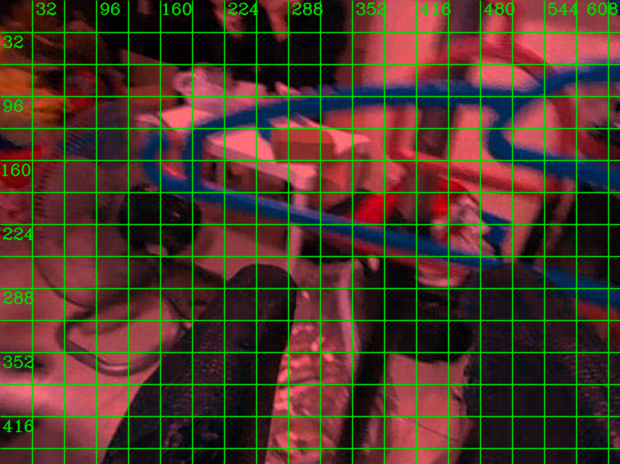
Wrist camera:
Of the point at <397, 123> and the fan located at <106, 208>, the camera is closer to the point at <397, 123>.
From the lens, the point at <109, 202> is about 44.9 in away.
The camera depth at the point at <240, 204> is 9.7 in.
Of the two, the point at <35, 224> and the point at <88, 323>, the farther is the point at <88, 323>.
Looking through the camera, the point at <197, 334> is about 2.8 in away.
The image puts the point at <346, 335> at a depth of 35.2 in.
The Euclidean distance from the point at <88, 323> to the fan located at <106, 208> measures 12.8 in.
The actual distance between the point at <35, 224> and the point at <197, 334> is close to 42.2 in.
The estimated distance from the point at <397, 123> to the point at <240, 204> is 3.7 in.
